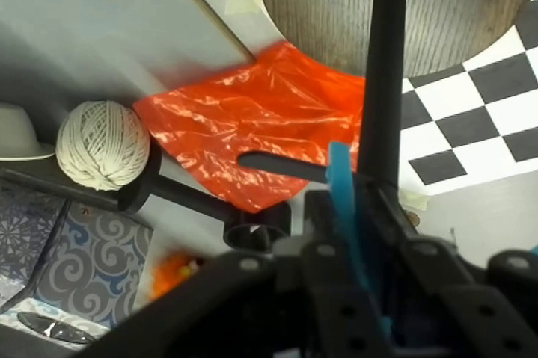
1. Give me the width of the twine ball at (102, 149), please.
7.6 cm.
